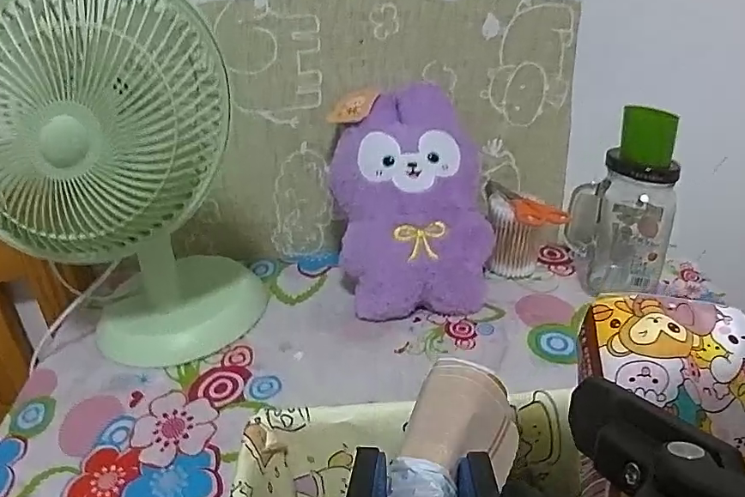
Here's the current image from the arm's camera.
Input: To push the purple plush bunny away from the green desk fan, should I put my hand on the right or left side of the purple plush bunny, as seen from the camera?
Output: Left
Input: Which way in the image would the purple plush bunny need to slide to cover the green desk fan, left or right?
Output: Left
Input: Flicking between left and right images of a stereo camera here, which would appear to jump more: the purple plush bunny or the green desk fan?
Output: The green desk fan
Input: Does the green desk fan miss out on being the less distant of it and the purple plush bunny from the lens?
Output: No
